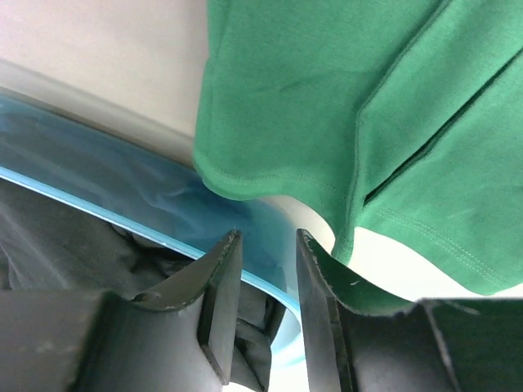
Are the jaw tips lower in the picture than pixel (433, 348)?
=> No.
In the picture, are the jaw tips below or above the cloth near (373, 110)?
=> Below.
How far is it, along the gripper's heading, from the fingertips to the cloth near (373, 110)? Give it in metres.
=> 0.041 metres.
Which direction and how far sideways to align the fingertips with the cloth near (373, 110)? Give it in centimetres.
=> 4.7 centimetres right.
